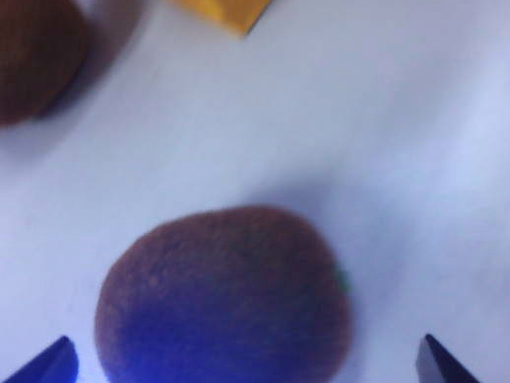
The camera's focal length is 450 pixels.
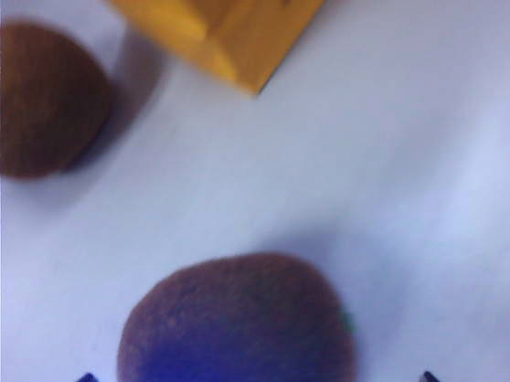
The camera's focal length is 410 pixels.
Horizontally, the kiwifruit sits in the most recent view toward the left.
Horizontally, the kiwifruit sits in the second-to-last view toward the left.
